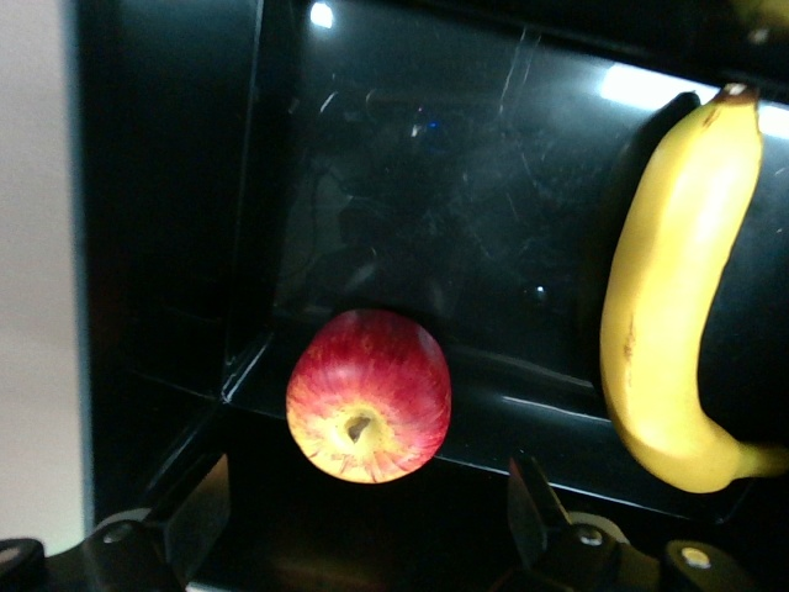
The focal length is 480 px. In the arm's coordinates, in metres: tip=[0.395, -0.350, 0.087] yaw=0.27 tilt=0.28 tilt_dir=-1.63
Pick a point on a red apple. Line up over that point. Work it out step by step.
Red apple: pixel (367, 395)
Where the gripper would land: (379, 430)
Error right in the picture ≈ -0.004 m
Error up in the picture ≈ 0.015 m
Picture right, in the arm's axes = (cos(yaw), sin(yaw)) = (cos(0.27), sin(0.27)) = (0.964, 0.267)
Picture up, in the arm's axes = (-sin(yaw), cos(yaw)) = (-0.267, 0.964)
Move = error right × picture right + error up × picture up = -0.004 × (0.964, 0.267) + 0.015 × (-0.267, 0.964) = (-0.008, 0.013) m
Target = tip + move = (0.395, -0.350) + (-0.008, 0.013) = (0.387, -0.337) m
Distance to move = √((-0.008)² + 0.013²) = 0.015 m
Lined up already (within 0.02 m)? 0.015 < 0.02, so yes
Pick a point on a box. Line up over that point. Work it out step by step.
Box: pixel (174, 247)
Where the gripper would land: (379, 430)
Error right in the picture ≈ -0.077 m
Error up in the picture ≈ 0.073 m
Picture right, in the arm's axes = (cos(yaw), sin(yaw)) = (cos(0.27), sin(0.27)) = (0.964, 0.267)
Picture up, in the arm's axes = (-sin(yaw), cos(yaw)) = (-0.267, 0.964)
Move = error right × picture right + error up × picture up = -0.077 × (0.964, 0.267) + 0.073 × (-0.267, 0.964) = (-0.094, 0.050) m
Target = tip + move = (0.395, -0.350) + (-0.094, 0.050) = (0.301, -0.300) m
Distance to move = √((-0.094)² + 0.050²) = 0.106 m
Lined up already (within 0.02 m)? 0.106 ≥ 0.02, so no
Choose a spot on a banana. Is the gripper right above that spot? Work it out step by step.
Banana: pixel (678, 297)
Where the gripper would land: (379, 430)
Error right in the picture ≈ 0.116 m
Error up in the picture ≈ 0.050 m
Picture right, in the arm's axes = (cos(yaw), sin(yaw)) = (cos(0.27), sin(0.27)) = (0.964, 0.267)
Picture up, in the arm's axes = (-sin(yaw), cos(yaw)) = (-0.267, 0.964)
Move = error right × picture right + error up × picture up = 0.116 × (0.964, 0.267) + 0.050 × (-0.267, 0.964) = (0.098, 0.079) m
Target = tip + move = (0.395, -0.350) + (0.098, 0.079) = (0.493, -0.271) m
Distance to move = √(0.098² + 0.079²) = 0.126 m
Lined up (within 0.02 m)? 0.126 ≥ 0.02, so no
